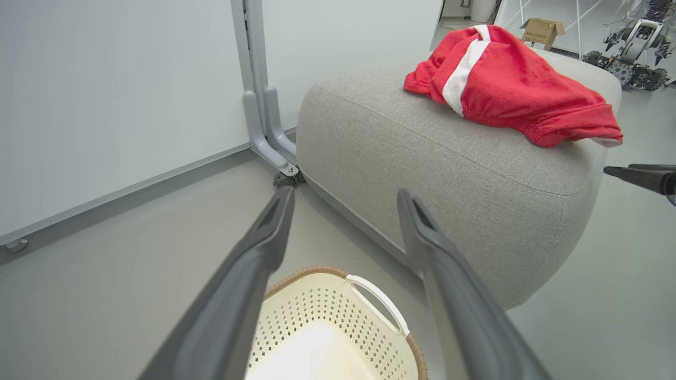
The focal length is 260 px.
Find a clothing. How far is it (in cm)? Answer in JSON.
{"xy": [507, 84], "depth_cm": 35.6}
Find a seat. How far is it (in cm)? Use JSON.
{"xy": [422, 159], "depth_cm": 40.0}
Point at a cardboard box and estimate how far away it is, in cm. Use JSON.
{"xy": [541, 32], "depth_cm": 258.1}
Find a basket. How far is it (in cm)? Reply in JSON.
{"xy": [316, 312], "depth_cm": 46.0}
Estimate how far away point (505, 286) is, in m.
0.376
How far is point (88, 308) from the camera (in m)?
0.467
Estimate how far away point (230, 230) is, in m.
0.636
